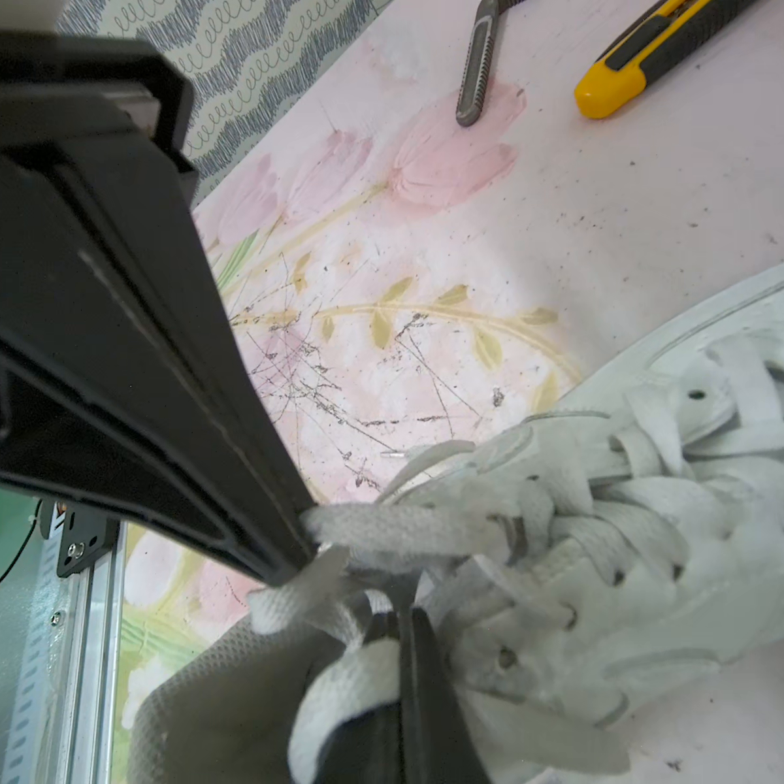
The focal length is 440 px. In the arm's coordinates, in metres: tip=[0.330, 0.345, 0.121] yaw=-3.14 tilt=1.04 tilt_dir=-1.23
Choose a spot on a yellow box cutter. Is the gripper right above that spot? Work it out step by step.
Yellow box cutter: at (675, 25)
Where the gripper would land: (526, 636)
Error right in the picture ~ 0.118 m
Error up in the picture ~ 0.259 m
Picture right, in the arm's axes = (cos(yaw), sin(yaw)) = (cos(-3.14), sin(-3.14)) = (-1.000, -0.002)
Picture up, in the arm's axes = (-sin(yaw), cos(yaw)) = (0.002, -1.000)
Move = error right * picture right + error up * picture up = 0.118 * (-1.000, -0.002) + 0.259 * (0.002, -1.000) = (-0.117, -0.259) m
Goal = tip + move = (0.330, 0.345) + (-0.117, -0.259) = (0.213, 0.086) m
Length of the move = sqrt((-0.117)**2 + (-0.259)**2) = 0.284 m
Lined up (within 0.02 m)? 0.284 >= 0.02, so no
